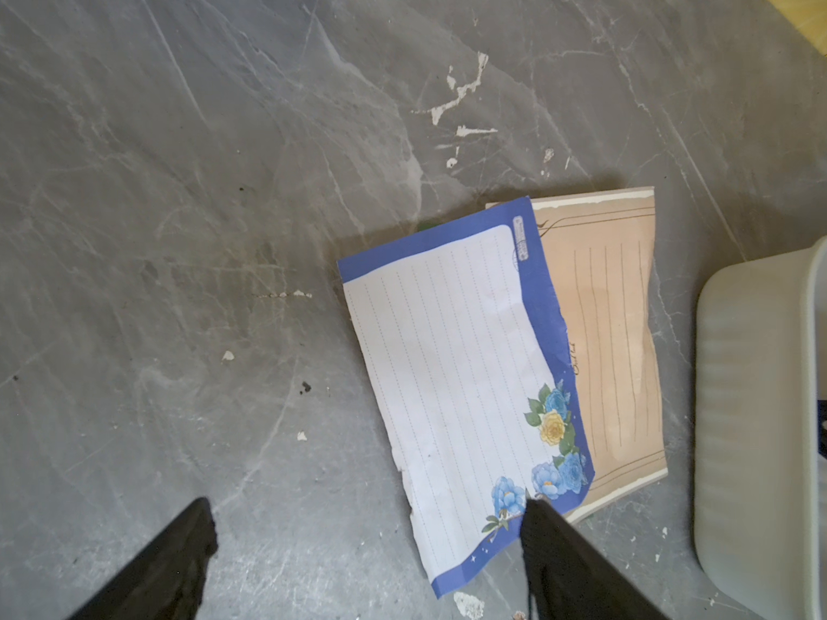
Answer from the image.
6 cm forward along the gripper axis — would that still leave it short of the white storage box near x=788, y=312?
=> yes
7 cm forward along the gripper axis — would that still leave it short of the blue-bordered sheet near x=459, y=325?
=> yes
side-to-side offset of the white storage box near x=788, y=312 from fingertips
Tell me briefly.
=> Maybe 25.3 cm to the right.
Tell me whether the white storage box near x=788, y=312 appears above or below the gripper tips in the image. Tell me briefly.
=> The white storage box near x=788, y=312 appears above the gripper tips in the image.
